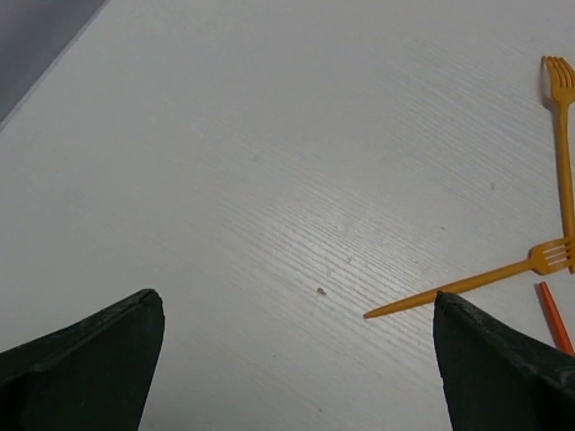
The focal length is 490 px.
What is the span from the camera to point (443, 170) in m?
0.363

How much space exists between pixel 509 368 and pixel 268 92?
0.315 metres

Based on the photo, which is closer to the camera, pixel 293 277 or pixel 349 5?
pixel 293 277

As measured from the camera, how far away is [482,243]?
34.9cm

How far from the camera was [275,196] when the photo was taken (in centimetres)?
35.2

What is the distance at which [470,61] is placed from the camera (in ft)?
1.269

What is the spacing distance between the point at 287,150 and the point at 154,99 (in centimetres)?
10.4

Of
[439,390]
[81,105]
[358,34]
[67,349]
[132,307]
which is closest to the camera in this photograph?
[67,349]

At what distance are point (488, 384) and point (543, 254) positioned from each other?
290 mm

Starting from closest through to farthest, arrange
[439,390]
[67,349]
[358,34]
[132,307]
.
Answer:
[67,349], [132,307], [439,390], [358,34]

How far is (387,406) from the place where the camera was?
318 mm

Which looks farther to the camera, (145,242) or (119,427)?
(145,242)

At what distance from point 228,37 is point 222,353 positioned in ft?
0.767

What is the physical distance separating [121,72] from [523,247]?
1.056ft

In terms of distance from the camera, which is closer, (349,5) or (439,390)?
(439,390)

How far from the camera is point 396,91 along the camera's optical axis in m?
0.377

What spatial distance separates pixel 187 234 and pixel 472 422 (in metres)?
0.263

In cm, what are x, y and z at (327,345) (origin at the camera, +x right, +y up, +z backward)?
(2.7, -8.9, -32.7)

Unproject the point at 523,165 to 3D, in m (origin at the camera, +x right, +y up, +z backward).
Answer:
(0.180, 0.039, -0.367)

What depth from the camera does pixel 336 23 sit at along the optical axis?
0.390m

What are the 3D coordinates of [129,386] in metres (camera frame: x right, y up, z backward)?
(-0.040, -0.043, -0.123)

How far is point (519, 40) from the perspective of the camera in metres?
0.394

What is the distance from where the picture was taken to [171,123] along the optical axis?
0.363 metres
